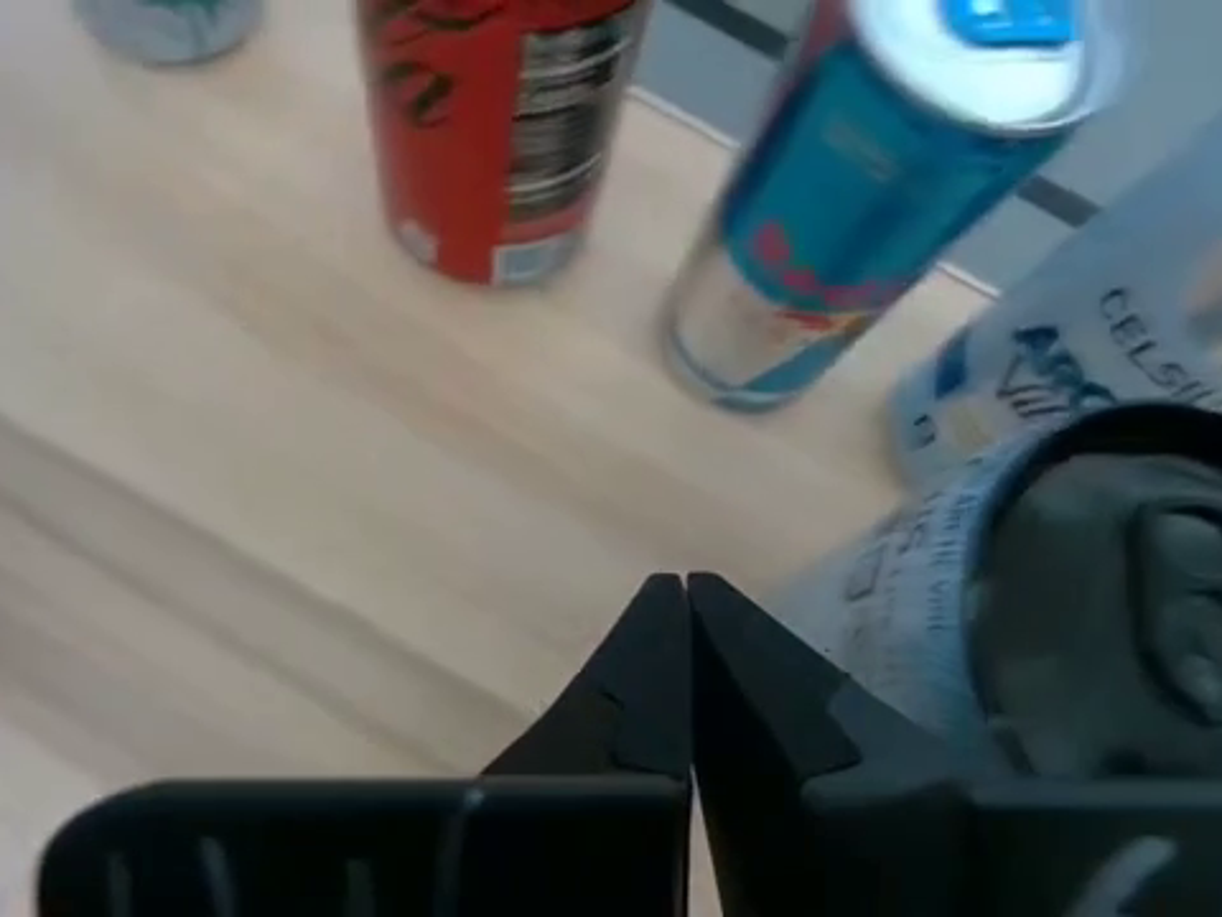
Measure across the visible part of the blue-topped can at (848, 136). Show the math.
Actual size ≈ 4.6 cm
Endpoints: (787, 72), (950, 243)
Apparent size = √((950 - 787)² + (243 - 72)²) = 236 px
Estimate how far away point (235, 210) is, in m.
0.251
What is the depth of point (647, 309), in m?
0.265
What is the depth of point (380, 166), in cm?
22.4
